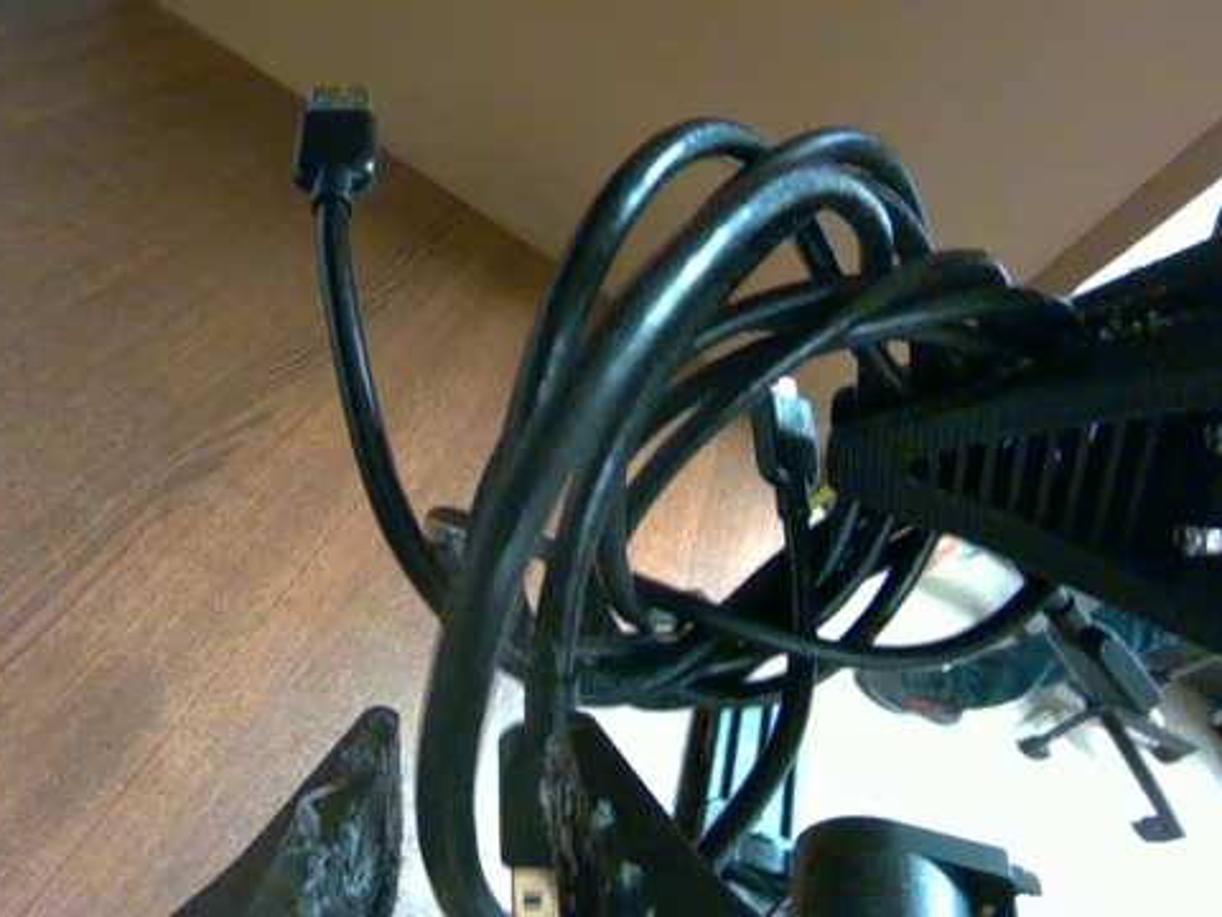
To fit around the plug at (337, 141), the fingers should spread 1.5 cm.
